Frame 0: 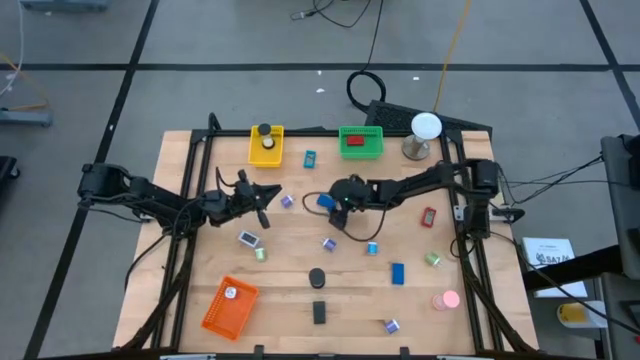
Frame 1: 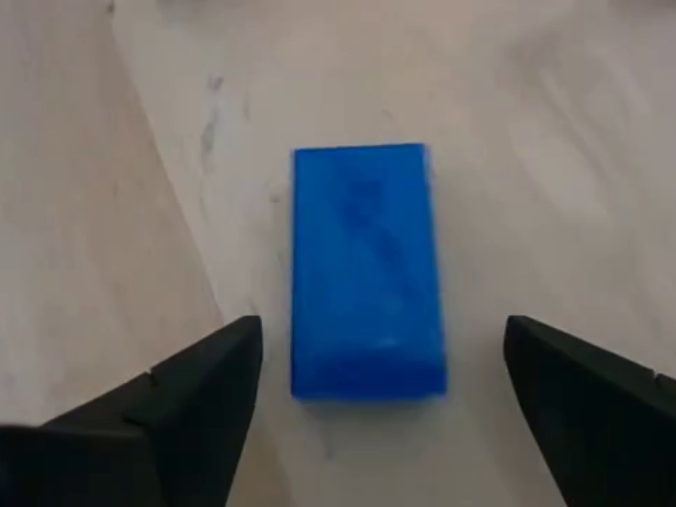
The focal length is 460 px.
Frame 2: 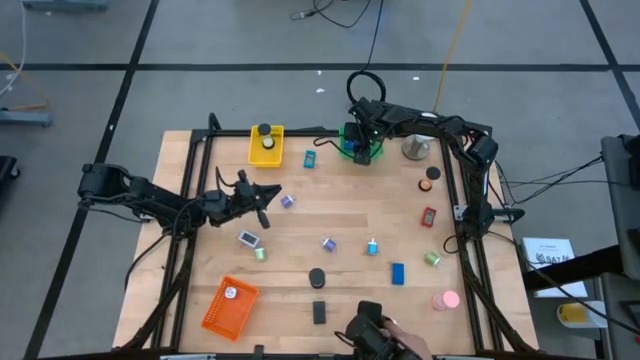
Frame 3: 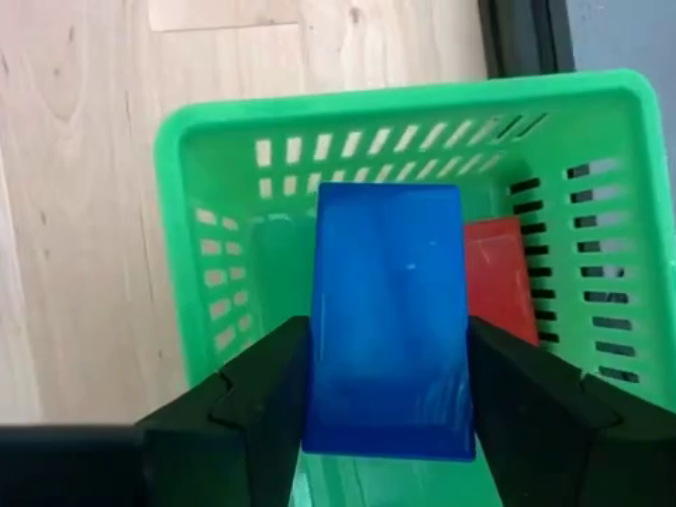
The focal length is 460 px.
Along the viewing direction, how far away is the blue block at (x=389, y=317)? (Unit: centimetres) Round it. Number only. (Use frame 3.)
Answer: 10
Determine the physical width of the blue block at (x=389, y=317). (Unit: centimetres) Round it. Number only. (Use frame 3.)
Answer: 3
